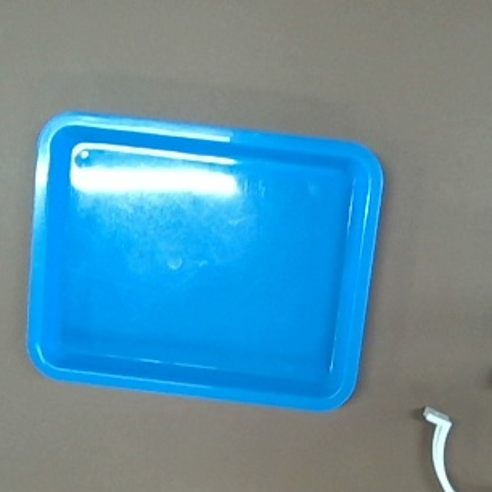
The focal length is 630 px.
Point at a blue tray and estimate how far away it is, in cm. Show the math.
Pixel: (205, 253)
Opposite edges: (32, 241), (369, 280)
Apparent span = sqrt((369 - 32)**2 + (280 - 241)**2) = 339 px
Real span ~ 33.2 cm
Distance = focal length * real span / apparent span = 630 * 33.2 / 339 = 61.7 cm
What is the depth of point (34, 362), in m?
0.626
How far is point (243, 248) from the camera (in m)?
0.631
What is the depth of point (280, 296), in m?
0.637
